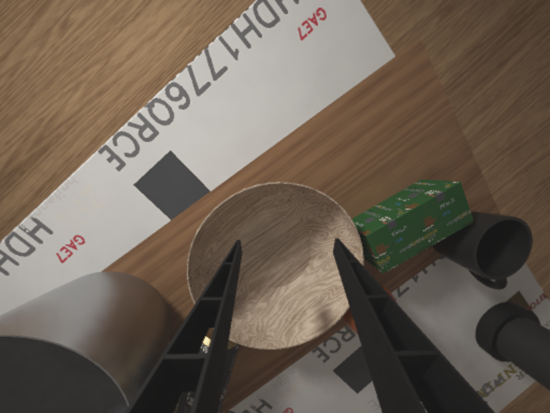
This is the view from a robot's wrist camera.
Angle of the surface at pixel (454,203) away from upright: 90 degrees
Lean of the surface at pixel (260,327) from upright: 31 degrees
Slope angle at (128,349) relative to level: 87 degrees
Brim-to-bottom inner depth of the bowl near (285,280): 5.0 centimetres
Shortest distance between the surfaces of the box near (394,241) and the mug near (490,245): 0.8 centimetres
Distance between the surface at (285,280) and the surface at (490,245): 27.1 centimetres
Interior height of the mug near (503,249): 5.4 centimetres
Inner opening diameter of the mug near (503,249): 6.7 centimetres
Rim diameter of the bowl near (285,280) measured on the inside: 17.6 centimetres
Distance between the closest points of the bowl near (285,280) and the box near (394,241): 0.8 centimetres
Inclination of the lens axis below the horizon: 78 degrees
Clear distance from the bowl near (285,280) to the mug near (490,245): 12.5 centimetres
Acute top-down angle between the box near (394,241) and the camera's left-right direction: 29 degrees
